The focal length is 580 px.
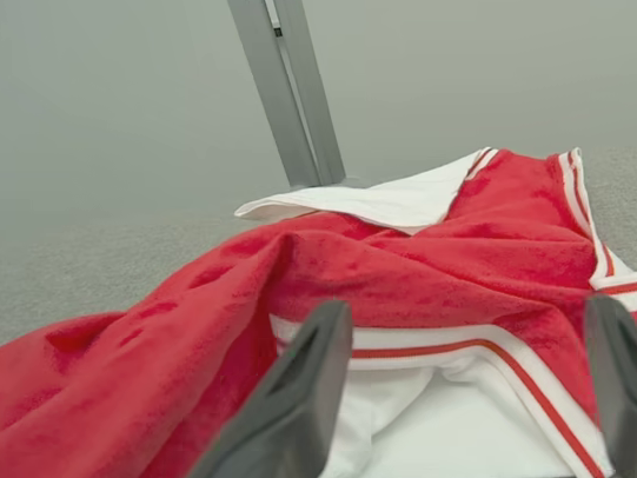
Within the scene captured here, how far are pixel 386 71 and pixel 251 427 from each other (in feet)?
2.09

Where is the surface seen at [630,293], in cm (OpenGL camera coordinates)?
(12.4, -2.2, -21.3)

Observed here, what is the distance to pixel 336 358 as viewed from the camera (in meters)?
0.10

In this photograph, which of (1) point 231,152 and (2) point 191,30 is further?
(1) point 231,152

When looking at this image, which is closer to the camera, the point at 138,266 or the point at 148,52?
the point at 138,266

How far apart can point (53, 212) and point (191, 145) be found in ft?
0.72

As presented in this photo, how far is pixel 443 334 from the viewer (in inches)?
8.87

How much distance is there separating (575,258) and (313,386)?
0.587ft

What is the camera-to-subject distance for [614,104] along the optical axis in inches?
25.34

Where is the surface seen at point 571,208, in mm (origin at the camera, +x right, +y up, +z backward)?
(136, 17, -296)

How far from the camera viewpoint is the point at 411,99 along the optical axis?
68.5 centimetres

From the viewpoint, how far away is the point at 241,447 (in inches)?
3.08

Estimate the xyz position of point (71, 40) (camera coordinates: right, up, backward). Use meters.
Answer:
(-0.266, 0.218, -0.719)

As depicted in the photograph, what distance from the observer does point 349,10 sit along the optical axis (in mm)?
648

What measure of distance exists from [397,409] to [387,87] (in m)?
0.52

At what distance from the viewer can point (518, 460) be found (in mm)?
188

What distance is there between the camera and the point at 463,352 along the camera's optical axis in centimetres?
22.2

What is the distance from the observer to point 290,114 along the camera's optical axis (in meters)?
0.72

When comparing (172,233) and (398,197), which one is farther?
(172,233)

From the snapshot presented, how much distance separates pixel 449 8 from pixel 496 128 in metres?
0.15

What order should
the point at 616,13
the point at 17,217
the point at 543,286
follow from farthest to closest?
the point at 17,217
the point at 616,13
the point at 543,286

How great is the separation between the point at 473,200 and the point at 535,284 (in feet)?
0.42

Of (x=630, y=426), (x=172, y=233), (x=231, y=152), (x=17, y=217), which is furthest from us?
(x=17, y=217)
